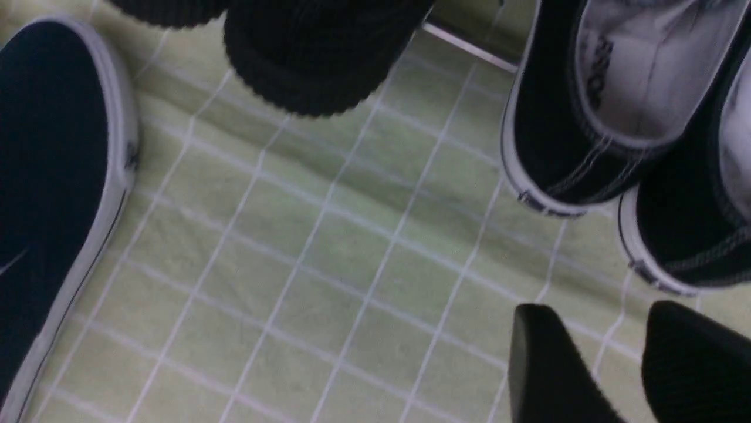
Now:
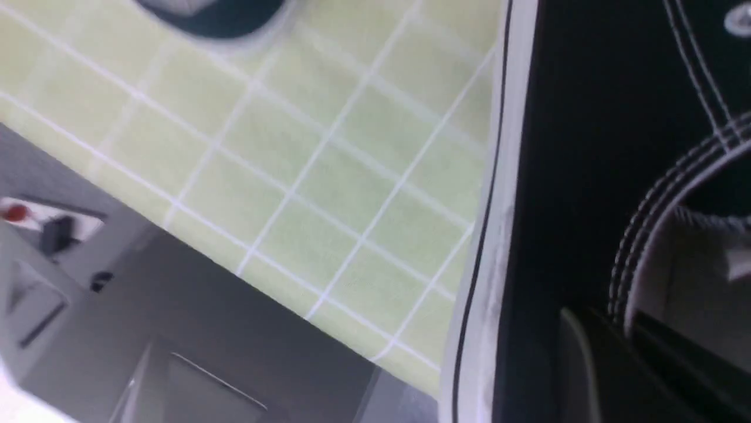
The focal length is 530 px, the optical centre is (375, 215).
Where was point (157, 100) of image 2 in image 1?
out of view
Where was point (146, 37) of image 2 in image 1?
out of view
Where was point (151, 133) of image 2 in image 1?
out of view
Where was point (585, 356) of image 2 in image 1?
on the gripper
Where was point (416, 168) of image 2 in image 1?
out of view
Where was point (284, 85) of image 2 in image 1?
out of view
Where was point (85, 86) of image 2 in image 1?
out of view
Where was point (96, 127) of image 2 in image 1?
out of view
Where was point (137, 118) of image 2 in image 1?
out of view
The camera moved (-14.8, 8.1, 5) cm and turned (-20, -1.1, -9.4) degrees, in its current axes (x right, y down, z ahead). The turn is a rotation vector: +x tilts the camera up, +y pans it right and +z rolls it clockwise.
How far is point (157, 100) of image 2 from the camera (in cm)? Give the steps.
In image 1: out of view, so can't triangulate
Depth ~ 29.8 cm
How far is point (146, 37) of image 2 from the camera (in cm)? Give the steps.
In image 1: out of view, so can't triangulate
Depth ~ 29.3 cm
